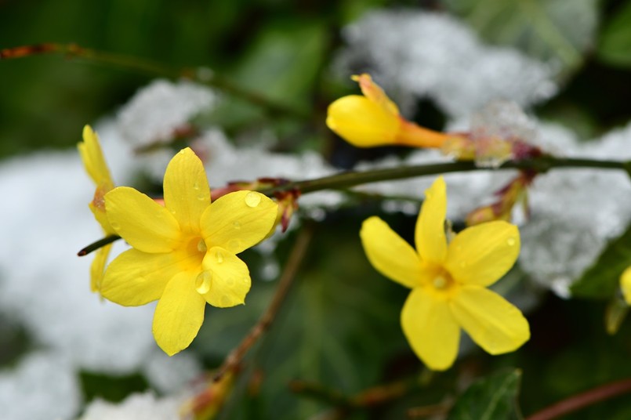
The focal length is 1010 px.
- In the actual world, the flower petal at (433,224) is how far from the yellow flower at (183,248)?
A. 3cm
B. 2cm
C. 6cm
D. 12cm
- A
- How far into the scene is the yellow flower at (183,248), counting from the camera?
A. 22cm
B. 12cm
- B
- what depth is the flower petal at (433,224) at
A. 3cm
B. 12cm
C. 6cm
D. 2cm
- B
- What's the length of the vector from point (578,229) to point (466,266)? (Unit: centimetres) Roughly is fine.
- 4cm
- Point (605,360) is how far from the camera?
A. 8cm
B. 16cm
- B
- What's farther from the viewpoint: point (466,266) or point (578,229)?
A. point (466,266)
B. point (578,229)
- B
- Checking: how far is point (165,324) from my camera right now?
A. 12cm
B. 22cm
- A
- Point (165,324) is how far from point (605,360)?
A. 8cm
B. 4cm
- A
